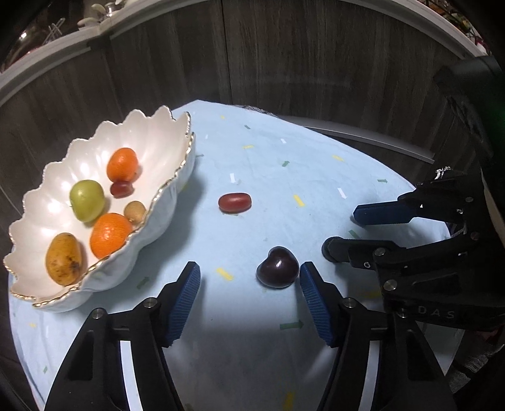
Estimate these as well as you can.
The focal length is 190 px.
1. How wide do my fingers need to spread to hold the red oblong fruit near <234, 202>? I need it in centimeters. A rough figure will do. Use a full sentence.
The breadth of the red oblong fruit near <234, 202> is about 2 cm.
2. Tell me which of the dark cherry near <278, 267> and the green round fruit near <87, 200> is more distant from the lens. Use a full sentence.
Seen from the camera, of the dark cherry near <278, 267> and the green round fruit near <87, 200> the further one is the green round fruit.
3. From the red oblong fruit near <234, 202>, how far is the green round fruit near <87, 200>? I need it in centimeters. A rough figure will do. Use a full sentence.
The segment joining the red oblong fruit near <234, 202> and the green round fruit near <87, 200> has a length of 16 cm.
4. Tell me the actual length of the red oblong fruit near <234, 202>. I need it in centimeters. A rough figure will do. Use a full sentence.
Along its longest axis, the red oblong fruit near <234, 202> measures 3 cm.
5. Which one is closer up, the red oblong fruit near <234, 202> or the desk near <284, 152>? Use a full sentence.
Of the desk near <284, 152> and the red oblong fruit near <234, 202>, the one nearer the lens is the red oblong fruit.
